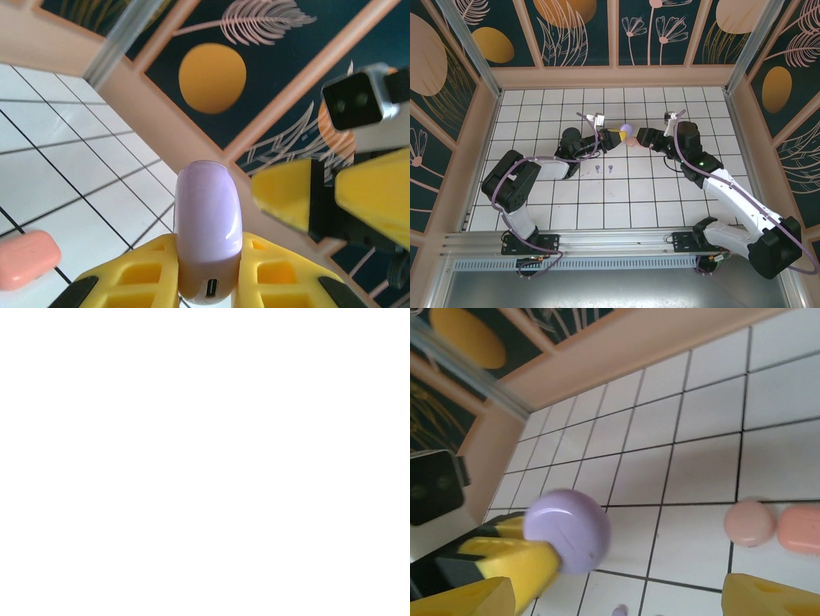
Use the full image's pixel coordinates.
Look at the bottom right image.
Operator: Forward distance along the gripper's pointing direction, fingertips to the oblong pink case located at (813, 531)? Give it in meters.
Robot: Close to 0.142 m.
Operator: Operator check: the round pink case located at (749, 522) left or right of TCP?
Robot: The answer is right.
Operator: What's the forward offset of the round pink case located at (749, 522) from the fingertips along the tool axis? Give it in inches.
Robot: I'd say 7.0 in.
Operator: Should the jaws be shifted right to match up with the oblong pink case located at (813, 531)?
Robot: yes
